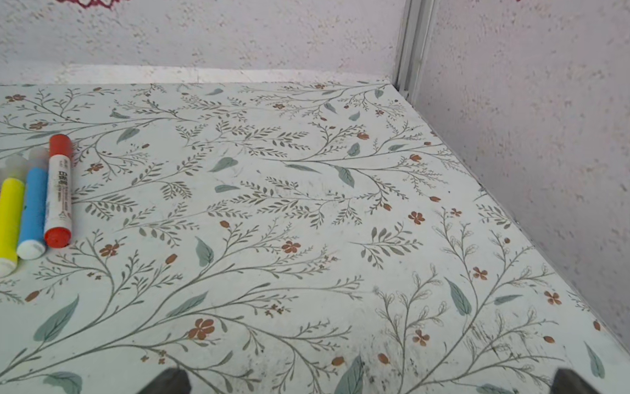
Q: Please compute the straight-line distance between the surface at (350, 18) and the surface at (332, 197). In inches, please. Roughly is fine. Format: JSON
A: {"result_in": 13}
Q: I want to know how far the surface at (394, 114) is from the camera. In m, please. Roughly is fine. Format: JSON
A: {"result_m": 0.52}
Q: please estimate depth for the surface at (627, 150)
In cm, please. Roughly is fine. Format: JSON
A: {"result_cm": 29}
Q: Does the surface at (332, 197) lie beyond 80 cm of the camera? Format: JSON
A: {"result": false}
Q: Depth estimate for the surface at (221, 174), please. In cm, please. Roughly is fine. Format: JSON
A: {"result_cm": 40}
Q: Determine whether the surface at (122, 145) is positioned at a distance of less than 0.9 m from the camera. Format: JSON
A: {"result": true}
